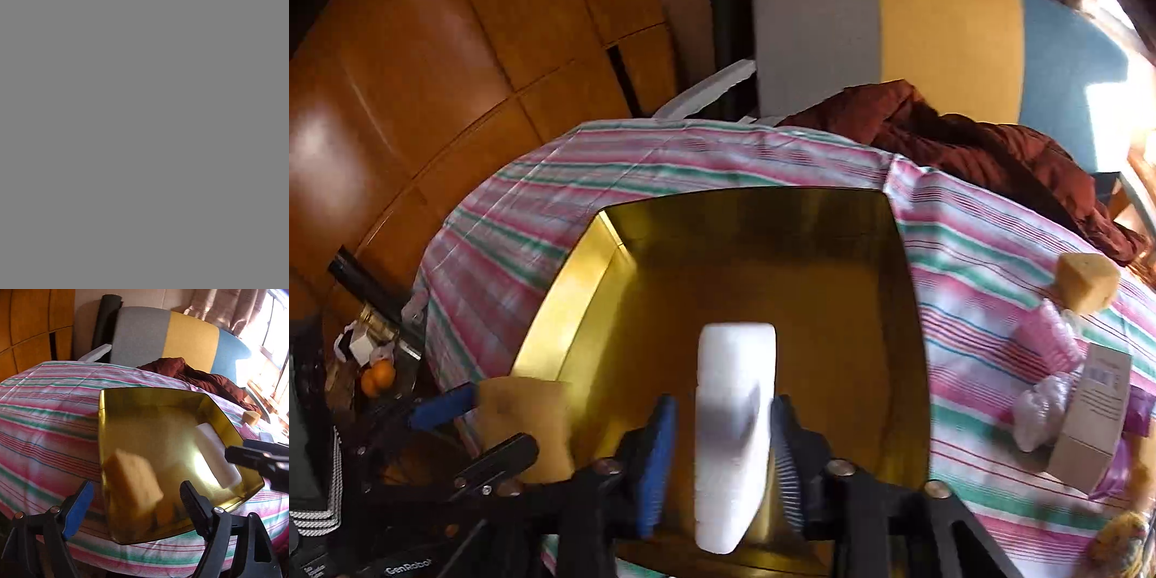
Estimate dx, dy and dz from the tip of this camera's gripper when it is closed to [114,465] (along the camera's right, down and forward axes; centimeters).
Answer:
(-3.2, -0.3, 5.0)

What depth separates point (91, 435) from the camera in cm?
24.7

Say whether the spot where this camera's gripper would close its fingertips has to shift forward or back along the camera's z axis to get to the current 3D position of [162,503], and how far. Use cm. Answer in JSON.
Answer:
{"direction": "forward", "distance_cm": 5.3}

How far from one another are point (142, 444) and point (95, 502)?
0.132 m

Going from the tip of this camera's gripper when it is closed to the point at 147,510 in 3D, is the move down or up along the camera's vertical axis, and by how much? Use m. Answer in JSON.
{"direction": "down", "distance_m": 0.059}

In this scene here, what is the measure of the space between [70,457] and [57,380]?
32.8 cm

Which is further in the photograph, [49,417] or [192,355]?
[192,355]

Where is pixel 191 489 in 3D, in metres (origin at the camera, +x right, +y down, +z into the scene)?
(0.037, 0.043, 0.096)

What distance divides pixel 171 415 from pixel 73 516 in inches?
11.56

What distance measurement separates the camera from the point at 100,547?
12.4 centimetres

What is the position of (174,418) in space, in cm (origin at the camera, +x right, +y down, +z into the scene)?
(7.1, -3.5, 31.6)

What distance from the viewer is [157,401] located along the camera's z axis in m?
0.328

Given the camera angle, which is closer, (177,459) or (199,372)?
(177,459)

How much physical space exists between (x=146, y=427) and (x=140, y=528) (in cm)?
19.0

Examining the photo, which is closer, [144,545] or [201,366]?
[144,545]

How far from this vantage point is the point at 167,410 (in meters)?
0.334

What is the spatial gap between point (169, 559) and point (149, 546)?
3.7 cm

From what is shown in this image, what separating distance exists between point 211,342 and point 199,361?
0.198 metres

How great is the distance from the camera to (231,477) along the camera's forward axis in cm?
16.6

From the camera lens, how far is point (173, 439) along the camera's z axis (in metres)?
0.272

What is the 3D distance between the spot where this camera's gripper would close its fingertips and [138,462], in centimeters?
5.5

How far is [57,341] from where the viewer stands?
747 millimetres

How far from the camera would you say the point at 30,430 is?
227 mm

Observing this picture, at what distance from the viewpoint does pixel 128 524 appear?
151 mm

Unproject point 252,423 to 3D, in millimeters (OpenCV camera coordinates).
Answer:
(382, -44, 370)

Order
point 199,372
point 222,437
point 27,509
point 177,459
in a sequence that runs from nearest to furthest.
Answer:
point 27,509 → point 177,459 → point 222,437 → point 199,372

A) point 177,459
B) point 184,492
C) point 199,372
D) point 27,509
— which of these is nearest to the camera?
point 184,492
